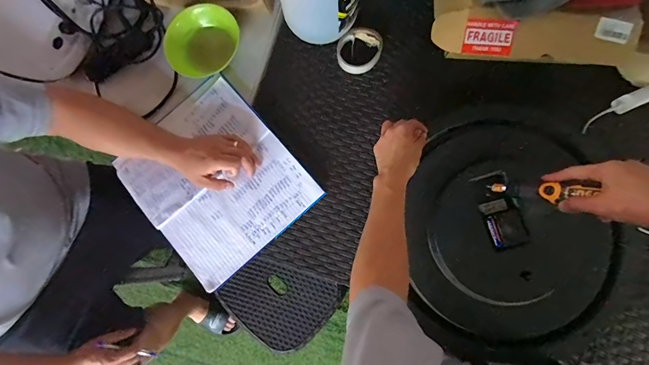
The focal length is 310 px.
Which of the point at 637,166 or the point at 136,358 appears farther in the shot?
the point at 136,358

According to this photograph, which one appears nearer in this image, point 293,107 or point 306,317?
point 293,107

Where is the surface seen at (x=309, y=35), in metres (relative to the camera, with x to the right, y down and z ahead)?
(-0.030, -0.289, 0.617)

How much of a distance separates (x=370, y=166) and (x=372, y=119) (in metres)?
0.096

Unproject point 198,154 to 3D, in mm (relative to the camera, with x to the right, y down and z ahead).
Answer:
(-220, -49, 549)

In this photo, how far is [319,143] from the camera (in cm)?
62.4

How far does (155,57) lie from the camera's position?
0.665 meters

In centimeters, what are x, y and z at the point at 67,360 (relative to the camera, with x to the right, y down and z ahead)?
(-55.3, 38.3, 67.5)

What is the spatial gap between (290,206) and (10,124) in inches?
19.07

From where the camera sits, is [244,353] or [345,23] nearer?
[345,23]

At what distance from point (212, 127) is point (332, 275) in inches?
14.45

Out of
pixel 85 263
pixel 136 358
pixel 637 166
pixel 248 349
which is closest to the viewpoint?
pixel 637 166

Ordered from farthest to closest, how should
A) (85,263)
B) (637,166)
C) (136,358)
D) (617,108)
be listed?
(85,263), (136,358), (617,108), (637,166)

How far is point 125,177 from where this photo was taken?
0.606 metres

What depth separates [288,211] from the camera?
589 mm

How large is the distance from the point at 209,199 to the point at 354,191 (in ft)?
0.910

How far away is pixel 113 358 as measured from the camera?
0.689m

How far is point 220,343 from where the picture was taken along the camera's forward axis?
121.3 cm

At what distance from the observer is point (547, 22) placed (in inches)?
19.28

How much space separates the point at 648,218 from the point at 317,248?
45.2 centimetres

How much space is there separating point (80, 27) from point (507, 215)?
2.870 ft

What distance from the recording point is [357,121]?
2.048ft

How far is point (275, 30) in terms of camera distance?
2.014 feet
